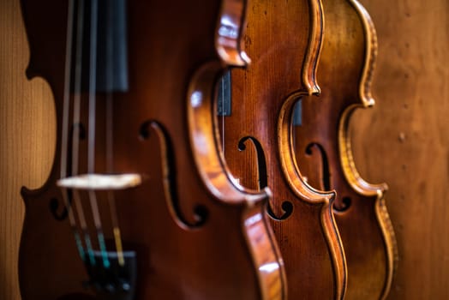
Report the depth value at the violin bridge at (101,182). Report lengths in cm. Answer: 40.0 centimetres
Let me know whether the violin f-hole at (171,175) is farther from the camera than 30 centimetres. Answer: yes
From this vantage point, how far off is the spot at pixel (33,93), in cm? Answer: 53.6 centimetres
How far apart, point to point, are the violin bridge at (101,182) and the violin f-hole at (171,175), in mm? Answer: 41 millimetres
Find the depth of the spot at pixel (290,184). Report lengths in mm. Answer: 577 millimetres
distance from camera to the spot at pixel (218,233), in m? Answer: 0.394 metres
